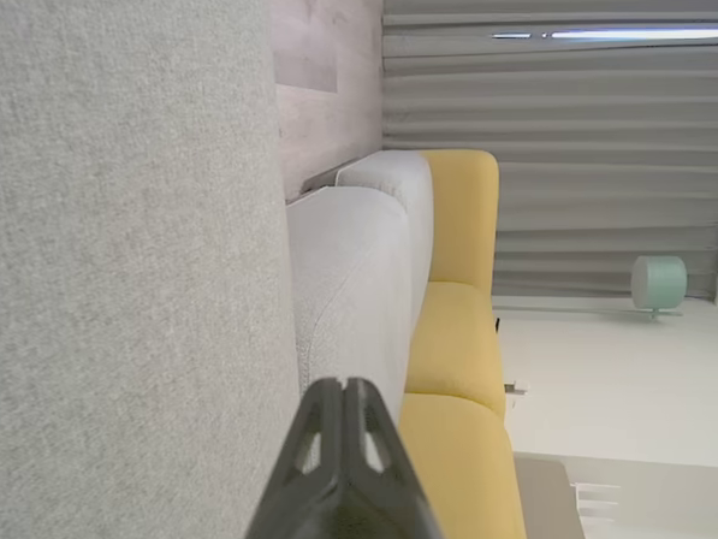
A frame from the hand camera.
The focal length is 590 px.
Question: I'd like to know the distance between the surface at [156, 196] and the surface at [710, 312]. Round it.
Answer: ~13 feet

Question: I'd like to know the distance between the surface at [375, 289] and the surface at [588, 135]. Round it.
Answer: ~10 feet

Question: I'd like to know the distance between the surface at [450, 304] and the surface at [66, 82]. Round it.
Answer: ~8 feet

